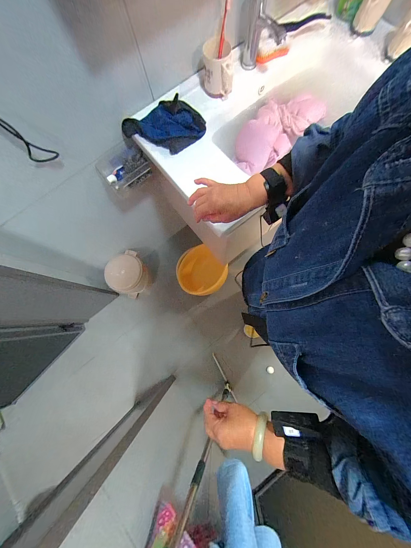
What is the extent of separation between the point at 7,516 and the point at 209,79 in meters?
2.252

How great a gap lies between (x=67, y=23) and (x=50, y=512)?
1157 mm

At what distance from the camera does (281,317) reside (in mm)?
256

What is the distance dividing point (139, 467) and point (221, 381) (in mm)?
570

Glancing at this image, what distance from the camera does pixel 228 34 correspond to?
0.583m

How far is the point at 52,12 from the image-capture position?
16.36 inches

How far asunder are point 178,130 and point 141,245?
34.02 inches

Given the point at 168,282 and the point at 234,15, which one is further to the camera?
the point at 168,282

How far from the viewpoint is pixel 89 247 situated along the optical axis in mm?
1077

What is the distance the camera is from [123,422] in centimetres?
98.4

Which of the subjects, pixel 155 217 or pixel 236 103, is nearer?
pixel 236 103

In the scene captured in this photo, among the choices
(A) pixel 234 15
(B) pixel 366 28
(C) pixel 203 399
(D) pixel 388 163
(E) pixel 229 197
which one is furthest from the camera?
(C) pixel 203 399

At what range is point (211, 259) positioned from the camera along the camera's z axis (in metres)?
1.361

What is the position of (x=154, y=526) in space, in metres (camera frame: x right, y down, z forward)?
(-0.125, 0.613, 0.492)

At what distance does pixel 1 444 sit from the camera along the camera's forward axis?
1.201 metres

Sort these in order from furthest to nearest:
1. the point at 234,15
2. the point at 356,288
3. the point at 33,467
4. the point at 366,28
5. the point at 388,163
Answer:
the point at 33,467, the point at 366,28, the point at 234,15, the point at 356,288, the point at 388,163

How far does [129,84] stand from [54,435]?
199.6 cm

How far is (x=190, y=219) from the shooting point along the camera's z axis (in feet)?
3.228

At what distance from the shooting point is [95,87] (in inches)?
22.07

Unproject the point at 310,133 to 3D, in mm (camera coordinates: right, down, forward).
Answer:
(184, -246, 354)

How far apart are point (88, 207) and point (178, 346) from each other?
93.6cm

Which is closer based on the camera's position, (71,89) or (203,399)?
(71,89)

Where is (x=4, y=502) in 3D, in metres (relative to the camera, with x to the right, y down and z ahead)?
(-1.116, 1.271, 1.126)
